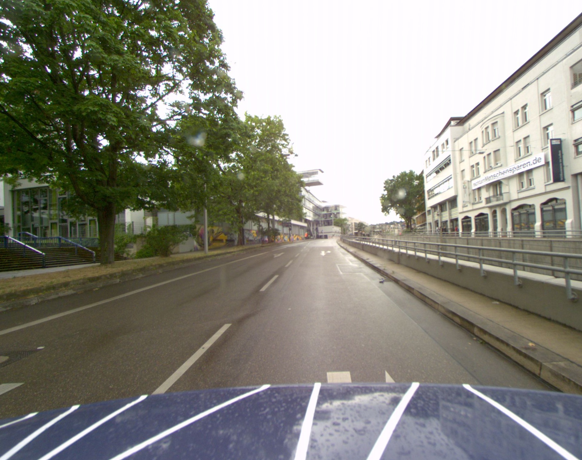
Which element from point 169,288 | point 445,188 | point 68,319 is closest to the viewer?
point 68,319

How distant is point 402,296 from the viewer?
721 cm

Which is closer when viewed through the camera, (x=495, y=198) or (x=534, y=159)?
(x=534, y=159)

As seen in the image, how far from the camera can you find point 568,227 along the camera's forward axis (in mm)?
23766

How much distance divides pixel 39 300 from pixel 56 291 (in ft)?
3.35

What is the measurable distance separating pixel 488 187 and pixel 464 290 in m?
37.2

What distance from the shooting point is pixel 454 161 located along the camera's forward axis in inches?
1744

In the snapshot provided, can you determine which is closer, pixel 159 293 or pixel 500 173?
pixel 159 293

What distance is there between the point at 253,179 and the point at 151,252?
1232 cm

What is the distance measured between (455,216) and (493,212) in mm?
12462

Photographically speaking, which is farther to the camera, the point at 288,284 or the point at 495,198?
the point at 495,198

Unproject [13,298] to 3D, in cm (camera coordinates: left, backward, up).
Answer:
(728, -842, -183)

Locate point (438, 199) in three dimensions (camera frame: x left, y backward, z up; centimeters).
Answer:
(-2798, -5204, 573)

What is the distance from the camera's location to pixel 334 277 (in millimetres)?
10817

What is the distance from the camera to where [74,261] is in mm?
23504

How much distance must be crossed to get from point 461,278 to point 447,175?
48.1 meters

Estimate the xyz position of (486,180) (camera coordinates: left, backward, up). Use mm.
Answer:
(-25355, -35387, 6348)

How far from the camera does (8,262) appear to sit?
20406 mm

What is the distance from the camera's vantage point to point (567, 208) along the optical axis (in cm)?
2394

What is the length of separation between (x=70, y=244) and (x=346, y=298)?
31.1m

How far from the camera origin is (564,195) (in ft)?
79.6

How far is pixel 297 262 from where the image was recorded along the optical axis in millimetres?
17104

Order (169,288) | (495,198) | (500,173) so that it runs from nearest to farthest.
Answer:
(169,288) < (500,173) < (495,198)
